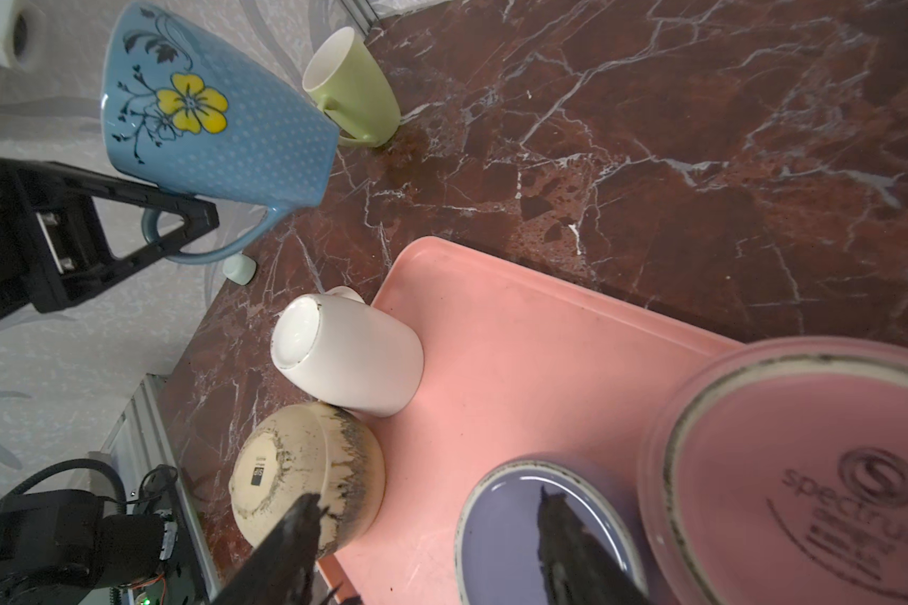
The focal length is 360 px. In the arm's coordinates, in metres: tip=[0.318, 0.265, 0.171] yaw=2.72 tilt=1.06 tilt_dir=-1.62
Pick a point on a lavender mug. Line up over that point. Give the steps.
Lavender mug: pixel (501, 530)
Where the gripper would land: (522, 511)
Offset right in the image ≈ -0.010 m
Offset up in the image ≈ -0.007 m
Image right, in the arm's axes = (cos(yaw), sin(yaw)) = (cos(2.72), sin(2.72)) = (-0.912, 0.409)
Image up, in the arm's axes = (-sin(yaw), cos(yaw)) = (-0.409, -0.912)
Move = offset right * image right + offset up * image up = -0.010 * (-0.912, 0.409) + (-0.007) * (-0.409, -0.912) = (0.012, 0.002) m
New position = tip + move = (0.318, 0.265) + (0.012, 0.002) = (0.330, 0.267) m
Distance to move = sqrt(0.012^2 + 0.002^2) = 0.012 m
Already lined up (within 0.02 m)? 0.012 < 0.02, so yes
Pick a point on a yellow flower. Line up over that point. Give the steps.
Yellow flower: pixel (192, 102)
Where the gripper would land: (522, 511)
Offset right in the image ≈ -0.094 m
Offset up in the image ≈ 0.159 m
Image right, in the arm's axes = (cos(yaw), sin(yaw)) = (cos(2.72), sin(2.72)) = (-0.912, 0.409)
Image up, in the arm's axes = (-sin(yaw), cos(yaw)) = (-0.409, -0.912)
Move = offset right * image right + offset up * image up = -0.094 * (-0.912, 0.409) + 0.159 * (-0.409, -0.912) = (0.021, -0.183) m
New position = tip + move = (0.318, 0.265) + (0.021, -0.183) = (0.339, 0.082) m
Distance to move = sqrt(0.021^2 + (-0.183)^2) = 0.184 m
Already lined up (within 0.02 m)? 0.184 >= 0.02, so no
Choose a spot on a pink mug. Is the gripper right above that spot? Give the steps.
Pink mug: pixel (811, 480)
Where the gripper would land: (522, 511)
Offset right in the image ≈ 0.086 m
Offset up in the image ≈ 0.007 m
Image right, in the arm's axes = (cos(yaw), sin(yaw)) = (cos(2.72), sin(2.72)) = (-0.912, 0.409)
Image up, in the arm's axes = (-sin(yaw), cos(yaw)) = (-0.409, -0.912)
Move = offset right * image right + offset up * image up = 0.086 * (-0.912, 0.409) + 0.007 * (-0.409, -0.912) = (-0.081, 0.029) m
New position = tip + move = (0.318, 0.265) + (-0.081, 0.029) = (0.237, 0.294) m
Distance to move = sqrt((-0.081)^2 + 0.029^2) = 0.086 m
Lined up (within 0.02 m)? 0.086 >= 0.02, so no
